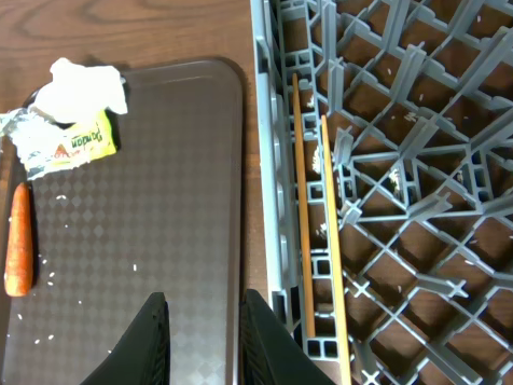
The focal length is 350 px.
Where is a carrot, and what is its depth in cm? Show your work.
Position in the image: (19, 248)
Edge pixels: (18, 186), (18, 296)
Size in the image = 296 - 186 = 110 px
Real size ≈ 13.1 cm
Distance from the camera = focal length × real size / size in the image = 350 × 13.1 / 110 = 41.7 cm
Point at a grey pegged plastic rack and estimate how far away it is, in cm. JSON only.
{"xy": [465, 196], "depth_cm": 27.9}
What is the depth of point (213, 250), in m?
0.35
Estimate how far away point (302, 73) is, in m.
0.35
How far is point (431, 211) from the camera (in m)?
0.24
